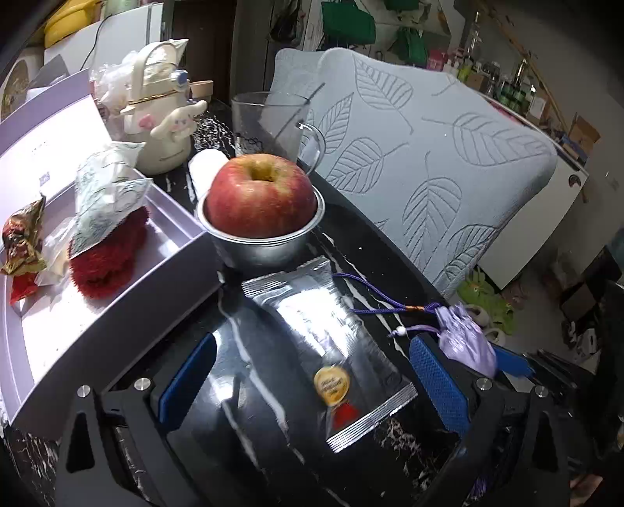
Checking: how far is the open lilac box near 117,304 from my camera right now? 10.1cm
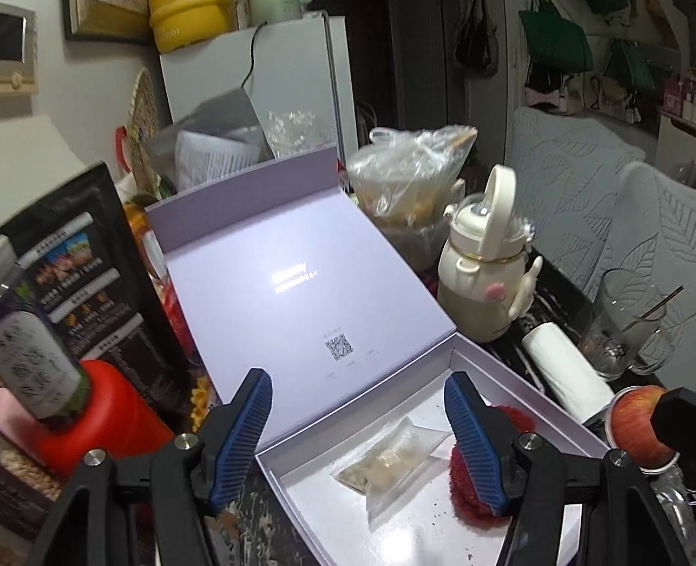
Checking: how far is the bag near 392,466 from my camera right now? 26.2cm
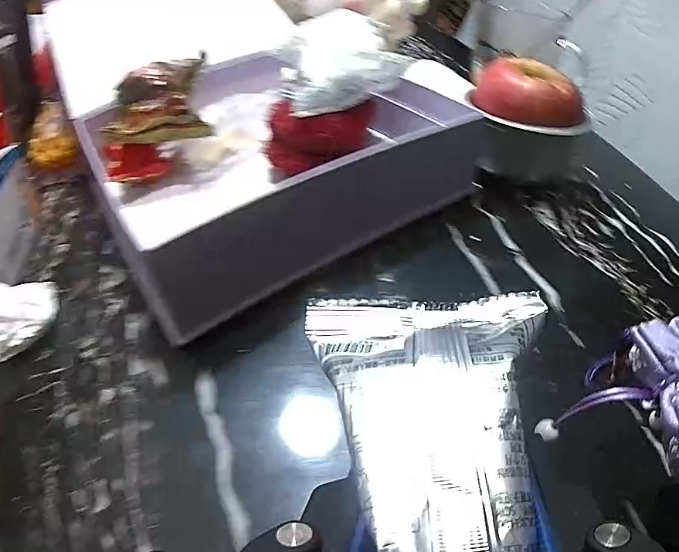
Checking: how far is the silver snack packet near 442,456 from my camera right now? 8.4cm
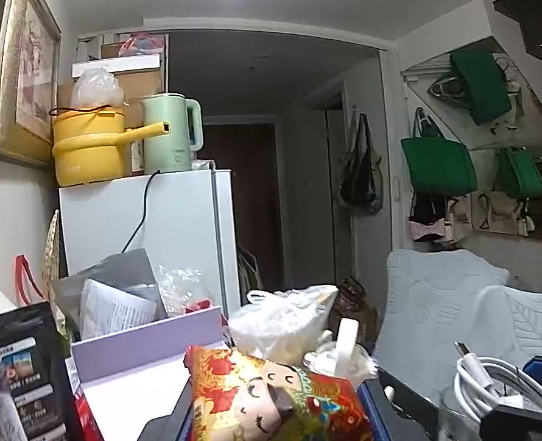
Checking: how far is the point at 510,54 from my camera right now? 135.7cm
